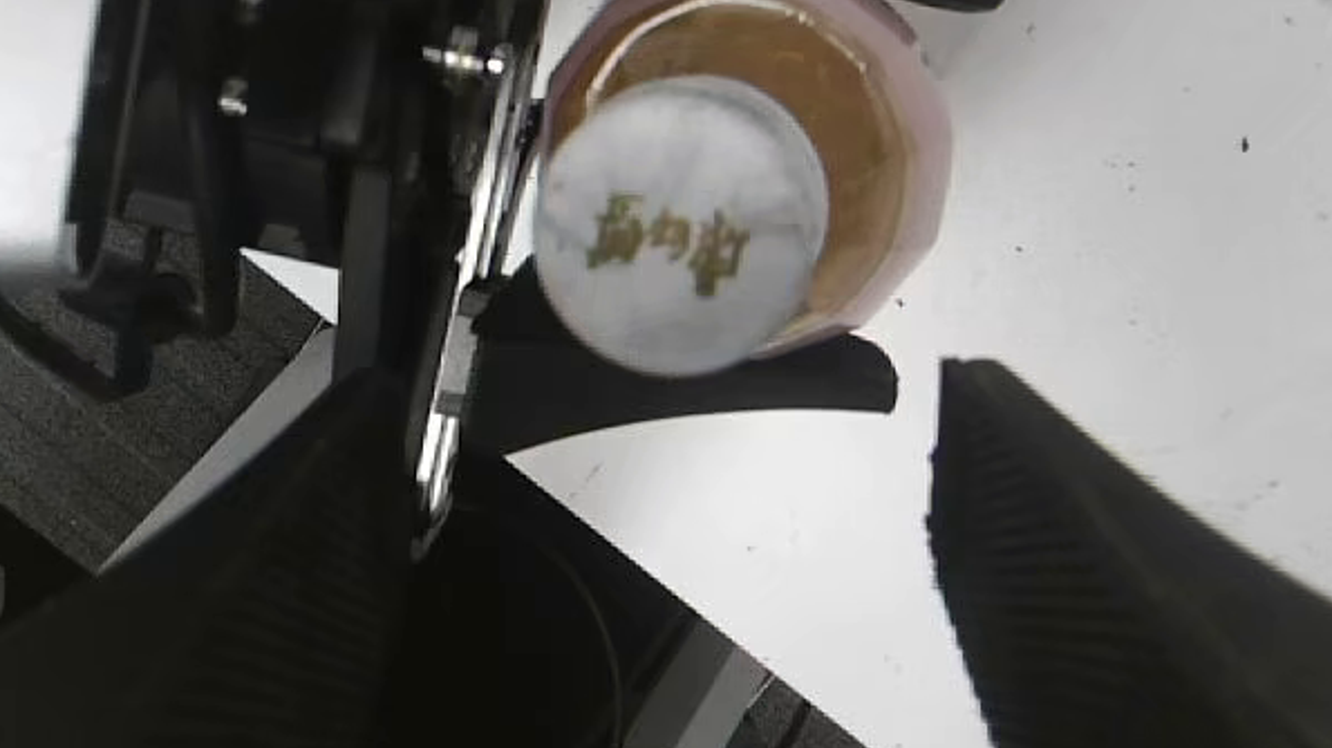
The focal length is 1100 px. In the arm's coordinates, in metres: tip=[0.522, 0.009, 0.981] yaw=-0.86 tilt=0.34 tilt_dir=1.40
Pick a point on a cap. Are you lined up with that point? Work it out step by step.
Cap: pixel (679, 229)
Spot straight below the gripper: (730, 341)
Offset right in the picture ~ 0.002 m
Offset up in the picture ~ 0.027 m
Picture right, in the arm's axes = (cos(yaw), sin(yaw)) = (cos(-0.86), sin(-0.86)) = (0.652, -0.758)
Picture up, in the arm's axes = (-sin(yaw), cos(yaw)) = (0.758, 0.652)
Move = offset right * picture right + offset up * picture up = 0.002 * (0.652, -0.758) + 0.027 * (0.758, 0.652) = (0.022, 0.016) m
Target = tip + move = (0.522, 0.009) + (0.022, 0.016) = (0.544, 0.025) m
Length of the move = sqrt(0.022**2 + 0.016**2) = 0.027 m
Lined up (within 0.02 m)? 0.027 >= 0.02, so no
